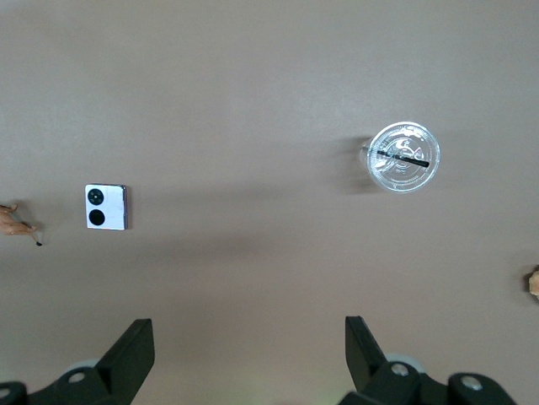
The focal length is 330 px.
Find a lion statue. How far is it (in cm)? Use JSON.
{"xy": [7, 224], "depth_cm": 61.4}
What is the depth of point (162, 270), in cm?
65.1
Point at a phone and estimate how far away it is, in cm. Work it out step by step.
Position in the image: (106, 207)
Edge pixels: (106, 184), (106, 229)
Size in the image = 229 - 184 = 45 px
Physical size ≈ 8.6 cm
Distance = focal length * physical size / size in the image = 330 * 8.6 / 45 = 63.1 cm
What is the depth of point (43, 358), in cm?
70.6
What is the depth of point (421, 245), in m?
0.609
